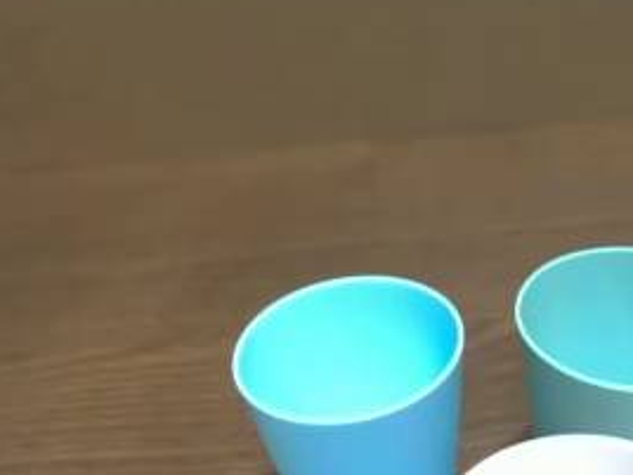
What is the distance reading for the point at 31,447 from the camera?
1.182ft

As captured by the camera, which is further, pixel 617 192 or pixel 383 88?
pixel 383 88

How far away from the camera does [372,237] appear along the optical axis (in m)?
0.474

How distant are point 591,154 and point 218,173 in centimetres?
27.6

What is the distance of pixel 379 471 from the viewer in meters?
0.235

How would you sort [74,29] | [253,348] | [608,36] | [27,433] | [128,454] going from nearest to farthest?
[253,348] < [128,454] < [27,433] < [608,36] < [74,29]

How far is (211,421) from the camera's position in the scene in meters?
0.354

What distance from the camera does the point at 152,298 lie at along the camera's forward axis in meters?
0.456

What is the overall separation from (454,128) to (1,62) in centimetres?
34.5

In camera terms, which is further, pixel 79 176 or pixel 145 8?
pixel 79 176

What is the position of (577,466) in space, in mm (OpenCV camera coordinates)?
(70, 62, 197)

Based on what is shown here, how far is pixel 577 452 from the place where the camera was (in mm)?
196

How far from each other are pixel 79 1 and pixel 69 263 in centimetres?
19.9

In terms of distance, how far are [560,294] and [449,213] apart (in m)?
0.215

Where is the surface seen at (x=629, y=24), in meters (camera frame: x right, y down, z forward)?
(0.226, -0.154, 0.539)

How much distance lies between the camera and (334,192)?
1.768 ft

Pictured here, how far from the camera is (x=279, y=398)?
0.274m

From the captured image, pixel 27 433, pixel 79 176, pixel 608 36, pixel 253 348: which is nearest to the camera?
pixel 253 348

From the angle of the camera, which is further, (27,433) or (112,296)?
(112,296)

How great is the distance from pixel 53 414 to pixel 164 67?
30.3cm

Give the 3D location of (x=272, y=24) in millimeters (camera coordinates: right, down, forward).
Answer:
(-29, -152, 571)

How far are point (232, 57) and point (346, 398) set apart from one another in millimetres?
358

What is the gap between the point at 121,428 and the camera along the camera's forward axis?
0.360 m
